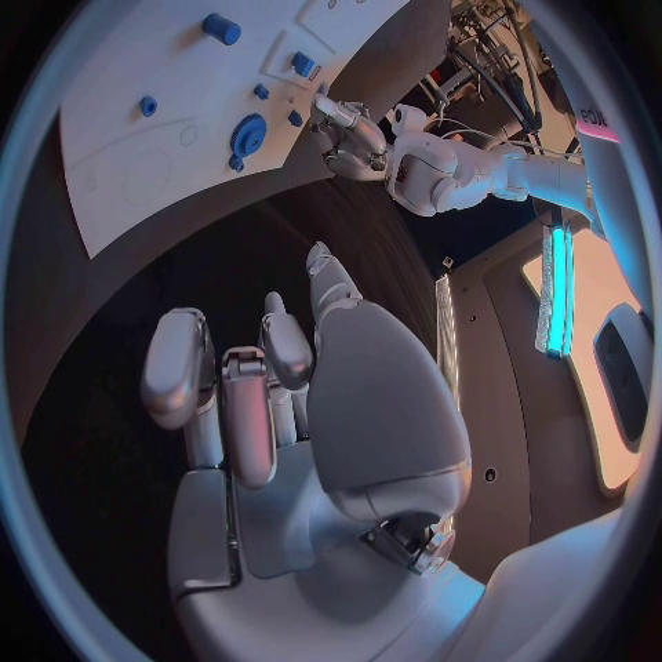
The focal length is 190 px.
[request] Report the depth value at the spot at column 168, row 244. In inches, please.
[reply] 9.9
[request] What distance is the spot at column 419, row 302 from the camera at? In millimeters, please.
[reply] 1835
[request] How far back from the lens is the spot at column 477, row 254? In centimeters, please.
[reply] 221.6
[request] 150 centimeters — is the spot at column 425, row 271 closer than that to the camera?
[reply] No.
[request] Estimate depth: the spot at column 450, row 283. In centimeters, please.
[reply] 235.7
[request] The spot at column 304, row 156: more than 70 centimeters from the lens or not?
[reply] No.
